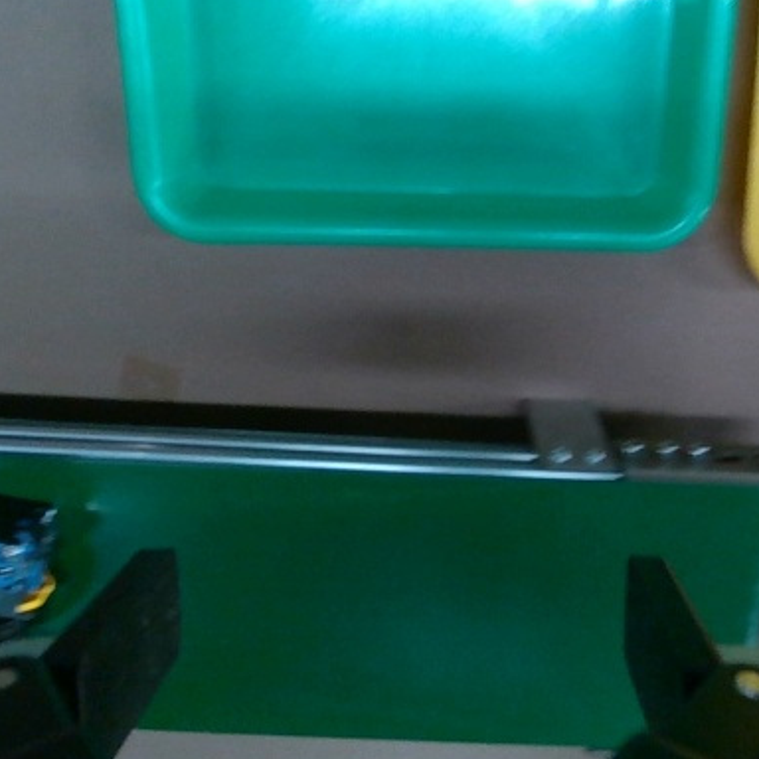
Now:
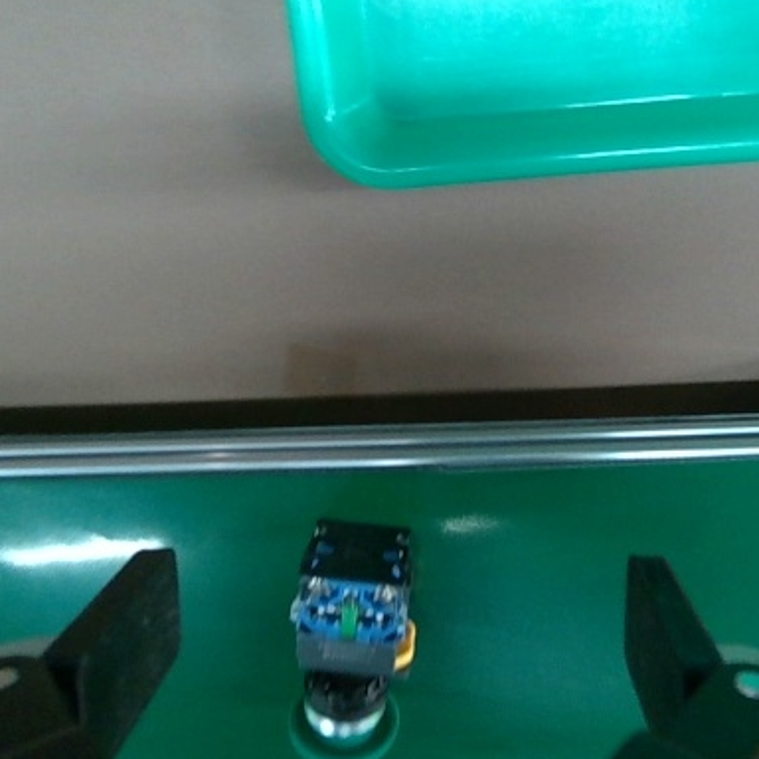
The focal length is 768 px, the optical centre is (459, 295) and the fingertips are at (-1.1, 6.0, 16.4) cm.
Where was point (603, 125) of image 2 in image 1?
[374, 208]
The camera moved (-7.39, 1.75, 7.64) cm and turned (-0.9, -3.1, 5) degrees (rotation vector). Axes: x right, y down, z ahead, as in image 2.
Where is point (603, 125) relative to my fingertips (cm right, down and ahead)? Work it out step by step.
Match in image 1: (374, 208)
Lens distortion: small
Corrected for the turn = (374, 208) rotated by (0.9, 3.1, -5) degrees = (408, 202)
Shift in x = 408 − 603 = -195 px
Pixels from centre = 408 − 459 = -51 px
Depth = (focal length × move right − pixels from centre × move ahead) ÷ shift = (768 × (-7.39) − (-51) × 7.64) ÷ (-195) = (-5675.52 − (-389.64)) ÷ (-195) = -5285.88 ÷ (-195) = 27.1 cm
Right of the camera = (x − centre x) × depth ÷ focal length = (603 − 459) × 27.1 ÷ 768 = 5.1 cm
Down from the camera = (y − centre y) × depth ÷ focal length = (125 − 295) × 27.1 ÷ 768 = -6.0 cm
Offset = (right, down, depth) − fingertips = (5.1, -6.0, 27.1) − (-1.1, 6.0, 16.4) = (6.2, -12.0, 10.7) cm
Would the fingertips close on that exact spot? no
